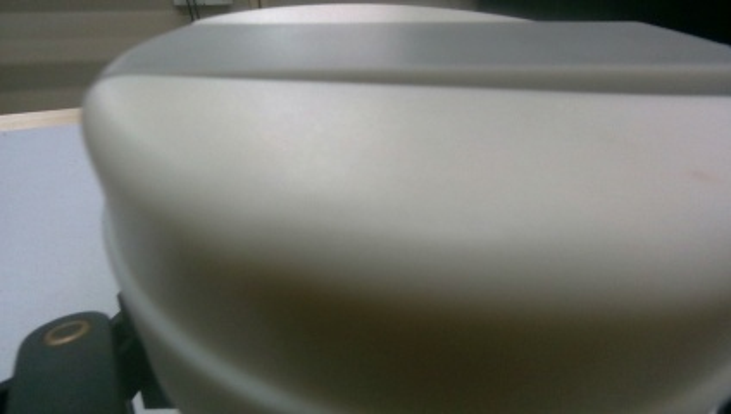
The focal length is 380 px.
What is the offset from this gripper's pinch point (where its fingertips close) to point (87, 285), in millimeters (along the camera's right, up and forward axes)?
(-133, -27, 51)

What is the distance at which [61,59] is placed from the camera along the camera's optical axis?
1058mm

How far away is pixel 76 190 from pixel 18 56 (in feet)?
3.86

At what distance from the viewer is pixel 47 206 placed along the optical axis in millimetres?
209

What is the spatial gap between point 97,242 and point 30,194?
7.3cm

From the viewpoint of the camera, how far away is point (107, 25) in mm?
1065

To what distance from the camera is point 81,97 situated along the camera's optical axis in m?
1.13

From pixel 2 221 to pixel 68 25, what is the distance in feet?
3.80

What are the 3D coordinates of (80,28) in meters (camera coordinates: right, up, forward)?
(-0.801, 0.502, 1.041)

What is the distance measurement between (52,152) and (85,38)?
1088mm

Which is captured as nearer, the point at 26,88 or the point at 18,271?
the point at 18,271

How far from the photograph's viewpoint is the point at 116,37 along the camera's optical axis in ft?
3.58

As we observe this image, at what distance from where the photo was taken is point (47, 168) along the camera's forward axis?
24.0 centimetres

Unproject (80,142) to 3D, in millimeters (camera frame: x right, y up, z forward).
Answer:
(-207, 47, 269)

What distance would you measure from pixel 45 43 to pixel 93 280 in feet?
4.08

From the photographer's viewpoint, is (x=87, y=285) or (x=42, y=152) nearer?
(x=87, y=285)

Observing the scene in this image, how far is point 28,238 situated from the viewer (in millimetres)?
187

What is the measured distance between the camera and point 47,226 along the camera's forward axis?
0.641 feet

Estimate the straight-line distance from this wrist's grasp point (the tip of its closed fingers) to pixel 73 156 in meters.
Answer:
0.25

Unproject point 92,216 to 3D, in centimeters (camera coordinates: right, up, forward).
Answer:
(-15.0, -0.5, 20.4)

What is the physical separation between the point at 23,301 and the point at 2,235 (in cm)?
5.6

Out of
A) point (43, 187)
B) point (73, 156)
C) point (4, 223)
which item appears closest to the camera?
point (4, 223)

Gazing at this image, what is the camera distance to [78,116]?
0.34m

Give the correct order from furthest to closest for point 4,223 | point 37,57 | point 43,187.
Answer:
1. point 37,57
2. point 43,187
3. point 4,223

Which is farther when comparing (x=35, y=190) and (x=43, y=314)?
(x=35, y=190)

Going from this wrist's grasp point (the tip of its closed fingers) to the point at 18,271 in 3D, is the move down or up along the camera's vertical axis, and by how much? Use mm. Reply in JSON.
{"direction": "down", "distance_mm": 22}
